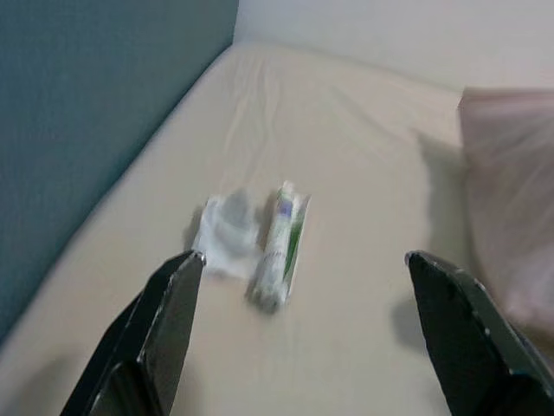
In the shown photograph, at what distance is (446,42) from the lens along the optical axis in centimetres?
78.7

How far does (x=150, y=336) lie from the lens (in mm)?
71

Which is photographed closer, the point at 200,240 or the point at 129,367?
the point at 129,367

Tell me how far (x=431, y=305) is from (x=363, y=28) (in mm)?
829

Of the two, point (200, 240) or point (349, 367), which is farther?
point (200, 240)

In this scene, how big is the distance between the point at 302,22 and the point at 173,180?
612mm

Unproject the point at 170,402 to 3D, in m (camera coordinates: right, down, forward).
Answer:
(-0.025, 0.044, 0.079)

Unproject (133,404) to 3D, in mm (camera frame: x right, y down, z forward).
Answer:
(-29, 40, 70)

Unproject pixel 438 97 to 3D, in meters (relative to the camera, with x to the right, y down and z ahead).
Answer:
(0.348, -0.241, 0.776)

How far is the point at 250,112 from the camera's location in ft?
1.728

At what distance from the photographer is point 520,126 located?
0.434 m

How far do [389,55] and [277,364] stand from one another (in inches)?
30.88

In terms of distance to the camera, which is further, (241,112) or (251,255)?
(241,112)

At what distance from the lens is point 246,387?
208 mm

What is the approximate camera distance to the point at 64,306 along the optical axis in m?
0.233

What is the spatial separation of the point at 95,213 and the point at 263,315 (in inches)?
6.59

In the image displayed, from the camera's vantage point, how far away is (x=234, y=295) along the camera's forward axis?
0.257 m

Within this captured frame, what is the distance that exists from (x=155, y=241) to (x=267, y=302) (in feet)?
0.346

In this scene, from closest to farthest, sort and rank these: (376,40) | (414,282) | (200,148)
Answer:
(414,282), (200,148), (376,40)

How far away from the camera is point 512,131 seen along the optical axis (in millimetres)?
443

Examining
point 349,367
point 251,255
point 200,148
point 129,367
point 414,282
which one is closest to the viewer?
point 129,367

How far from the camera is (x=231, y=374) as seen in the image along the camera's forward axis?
21.3cm

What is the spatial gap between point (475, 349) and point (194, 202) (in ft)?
0.961
